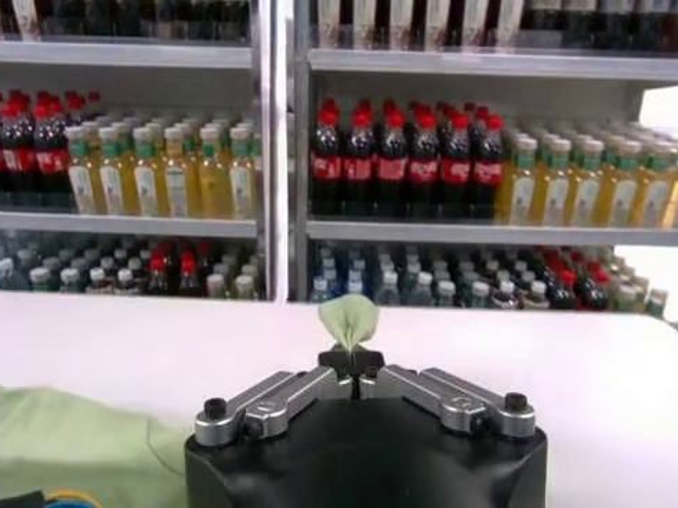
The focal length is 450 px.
[request] Can you tell how far the spot at [239, 126] is from the camera?
[reply] The depth is 102.8 centimetres.
[request] camera to the spot at [276, 236] distance pls
[reply] Approximately 92.1 centimetres.
[request] Quick one: the spot at [173, 87] or the spot at [528, 303], which is farther out from the camera?
[reply] The spot at [173, 87], it's more distant.
[request] In this picture, how far from the camera is the spot at [43, 282]?
[reply] The depth is 110.2 centimetres.
[request] What is the Euclidean distance between the spot at [43, 282] and the spot at [276, 236]?
[reply] Roughly 63.5 centimetres.
[request] The spot at [227, 260] — depth?
[reply] Depth: 119.8 centimetres.
